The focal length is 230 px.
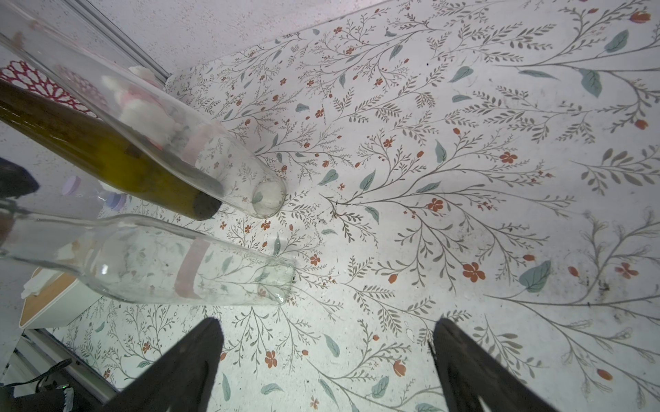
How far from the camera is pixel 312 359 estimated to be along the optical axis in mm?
271

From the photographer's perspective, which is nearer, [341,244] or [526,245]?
[526,245]

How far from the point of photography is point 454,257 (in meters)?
0.250

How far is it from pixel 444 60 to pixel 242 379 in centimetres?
50.3

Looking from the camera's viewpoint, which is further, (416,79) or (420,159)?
(416,79)

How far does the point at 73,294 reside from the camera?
17.30 inches

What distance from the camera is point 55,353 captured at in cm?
46.0

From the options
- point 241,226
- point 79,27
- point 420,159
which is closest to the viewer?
point 420,159

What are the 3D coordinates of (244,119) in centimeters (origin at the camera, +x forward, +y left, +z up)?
(50.3, 18.0, 16.7)

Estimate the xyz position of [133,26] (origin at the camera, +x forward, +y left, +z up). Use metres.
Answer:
(0.660, 0.556, 0.468)

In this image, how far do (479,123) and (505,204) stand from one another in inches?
4.12

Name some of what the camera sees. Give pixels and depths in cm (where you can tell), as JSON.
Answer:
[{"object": "label", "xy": [187, 273]}, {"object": "olive bottle", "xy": [107, 153], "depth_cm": 29.0}]

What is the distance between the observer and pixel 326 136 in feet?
1.273

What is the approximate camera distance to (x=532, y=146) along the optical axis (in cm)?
25.8

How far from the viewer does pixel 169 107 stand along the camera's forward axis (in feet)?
0.742

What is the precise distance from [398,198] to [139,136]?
0.934ft

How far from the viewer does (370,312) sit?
0.264m

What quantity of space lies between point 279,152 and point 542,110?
370 mm
